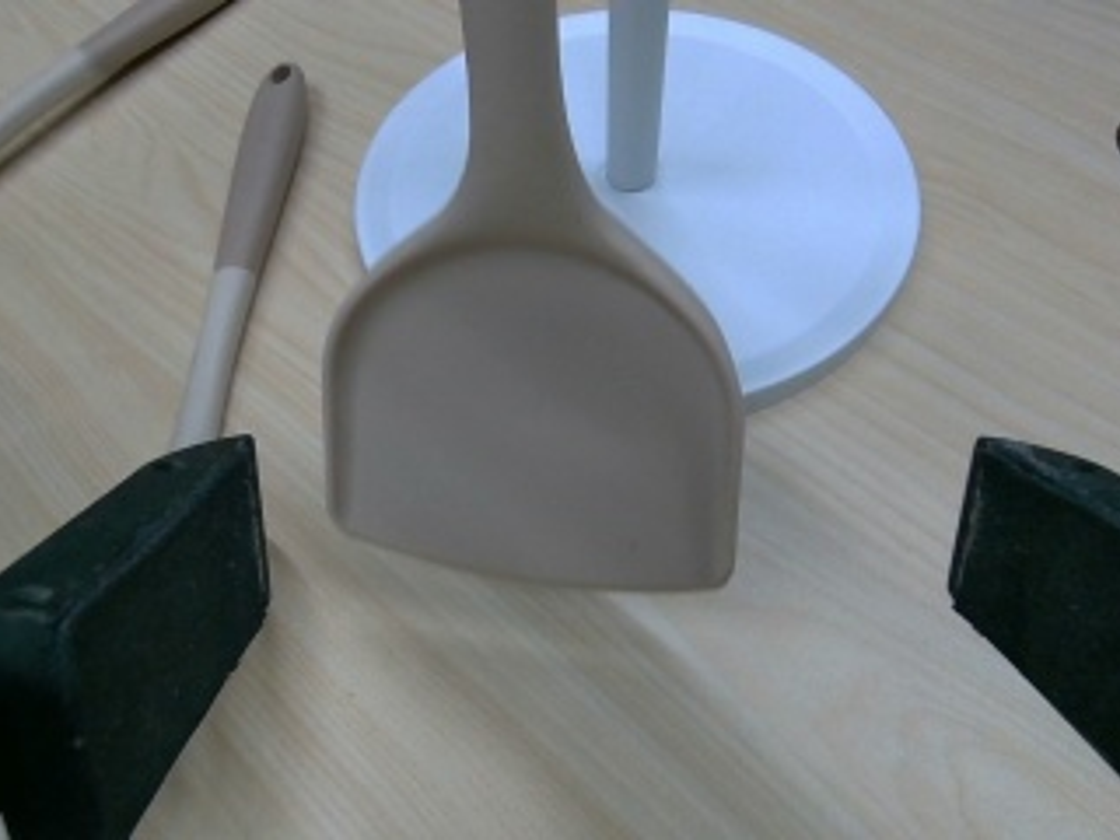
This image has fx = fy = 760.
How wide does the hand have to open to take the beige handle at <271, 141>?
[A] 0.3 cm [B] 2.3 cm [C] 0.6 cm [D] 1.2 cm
[B] 2.3 cm
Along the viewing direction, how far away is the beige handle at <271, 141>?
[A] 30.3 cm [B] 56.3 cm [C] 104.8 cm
[A] 30.3 cm
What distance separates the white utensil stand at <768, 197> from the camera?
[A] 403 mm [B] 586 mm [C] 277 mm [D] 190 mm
[C] 277 mm
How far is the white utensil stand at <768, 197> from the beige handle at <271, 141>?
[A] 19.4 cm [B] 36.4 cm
[A] 19.4 cm
